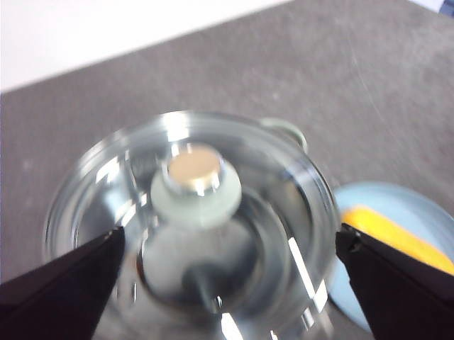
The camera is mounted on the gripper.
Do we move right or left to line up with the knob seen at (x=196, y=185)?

left

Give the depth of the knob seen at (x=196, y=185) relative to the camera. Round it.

9in

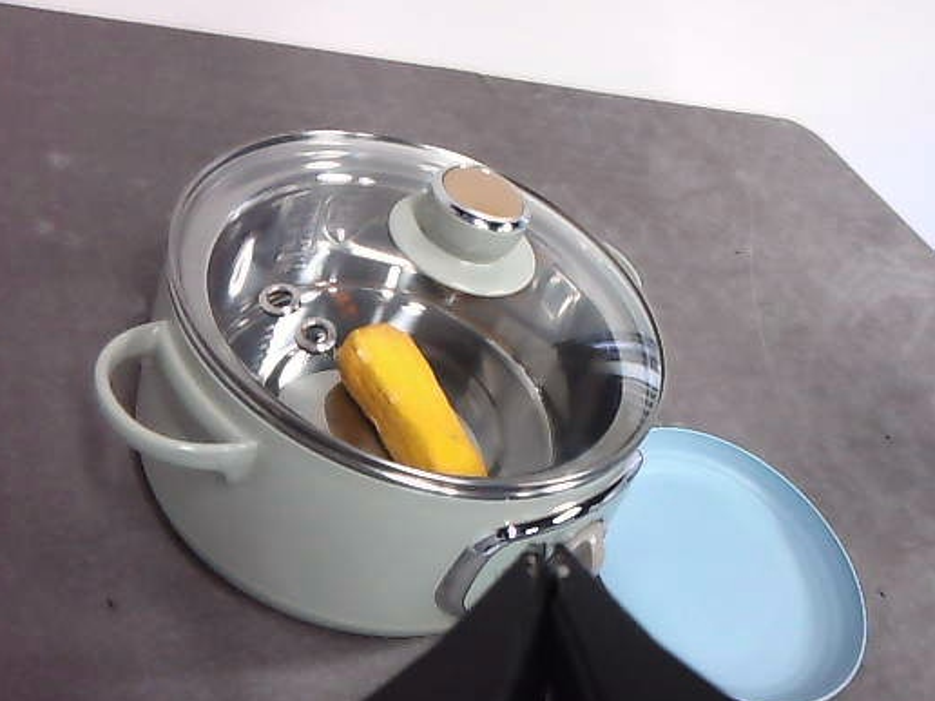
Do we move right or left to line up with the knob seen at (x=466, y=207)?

left

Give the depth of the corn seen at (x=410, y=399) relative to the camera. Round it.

16in

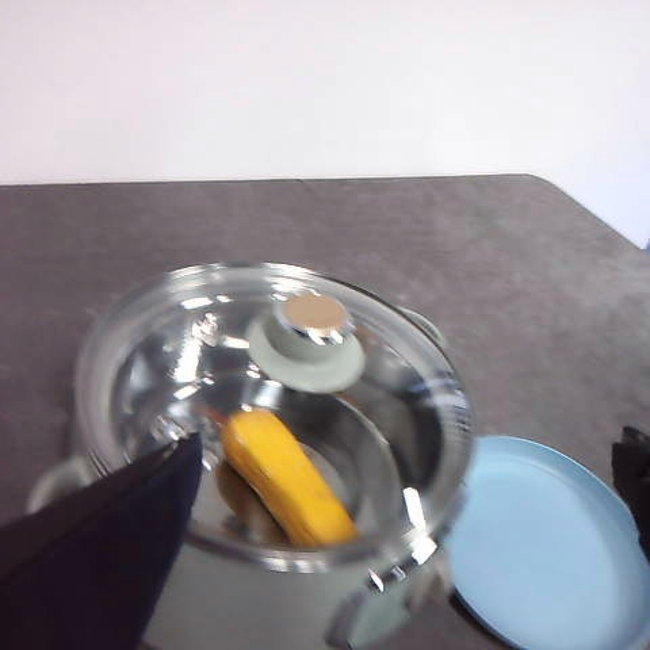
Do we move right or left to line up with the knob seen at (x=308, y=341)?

left

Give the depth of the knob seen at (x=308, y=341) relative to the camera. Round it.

14in

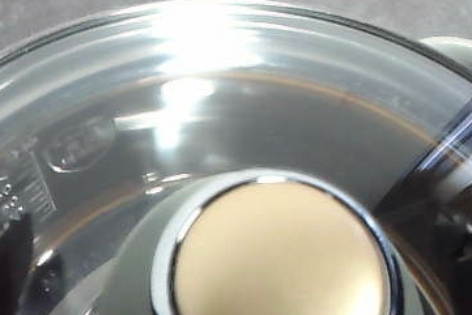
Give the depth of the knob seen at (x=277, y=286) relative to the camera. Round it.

4in

